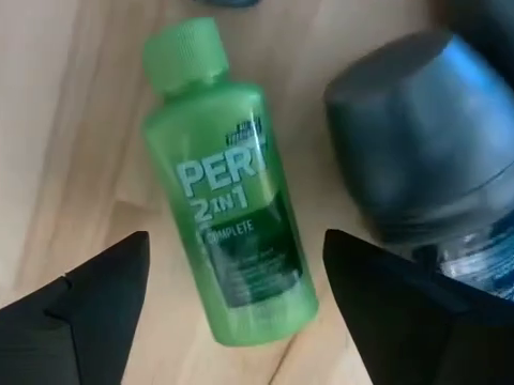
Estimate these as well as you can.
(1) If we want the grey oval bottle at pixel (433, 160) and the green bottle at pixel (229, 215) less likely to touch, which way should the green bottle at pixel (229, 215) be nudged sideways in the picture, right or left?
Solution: Left
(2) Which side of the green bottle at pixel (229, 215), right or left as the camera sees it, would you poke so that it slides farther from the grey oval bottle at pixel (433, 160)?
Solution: Right
